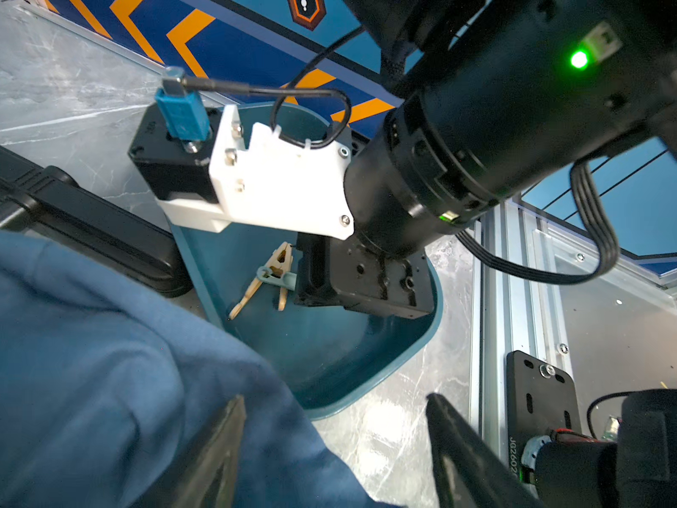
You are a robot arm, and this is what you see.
side offset from the jaws to the teal bin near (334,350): 4 millimeters to the left
gripper advance to level with the teal bin: 119 millimeters
